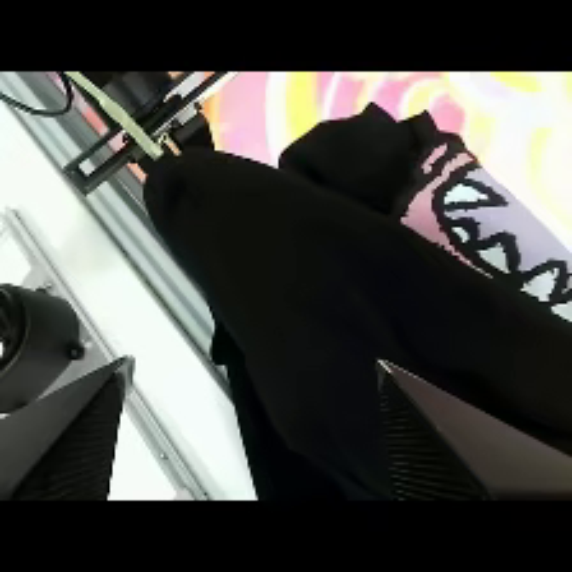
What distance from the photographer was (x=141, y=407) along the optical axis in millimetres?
619

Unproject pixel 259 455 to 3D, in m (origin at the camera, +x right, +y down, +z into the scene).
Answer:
(0.010, 0.130, 0.542)

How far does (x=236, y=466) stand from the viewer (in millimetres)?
566

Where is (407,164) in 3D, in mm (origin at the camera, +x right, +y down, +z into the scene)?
(136, -130, 502)

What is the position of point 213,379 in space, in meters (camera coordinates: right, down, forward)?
(-0.036, 0.065, 0.599)

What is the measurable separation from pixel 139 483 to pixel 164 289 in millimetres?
504

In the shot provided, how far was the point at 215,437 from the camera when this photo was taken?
1.916 feet

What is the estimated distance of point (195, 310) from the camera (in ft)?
2.059

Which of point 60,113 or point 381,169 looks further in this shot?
point 60,113

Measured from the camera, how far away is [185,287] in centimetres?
64.0

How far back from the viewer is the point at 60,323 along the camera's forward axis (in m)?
0.652

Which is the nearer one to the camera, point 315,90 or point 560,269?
point 560,269

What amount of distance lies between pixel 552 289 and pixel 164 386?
38.1 centimetres

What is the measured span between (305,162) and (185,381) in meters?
0.254

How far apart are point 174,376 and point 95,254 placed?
0.200 meters

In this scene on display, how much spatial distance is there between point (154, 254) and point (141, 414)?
18.3 cm

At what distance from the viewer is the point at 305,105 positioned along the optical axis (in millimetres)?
603

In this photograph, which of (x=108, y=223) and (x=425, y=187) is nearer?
(x=425, y=187)

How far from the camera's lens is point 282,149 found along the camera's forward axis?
0.606m

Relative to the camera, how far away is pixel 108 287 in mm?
693

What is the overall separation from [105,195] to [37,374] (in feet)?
0.781
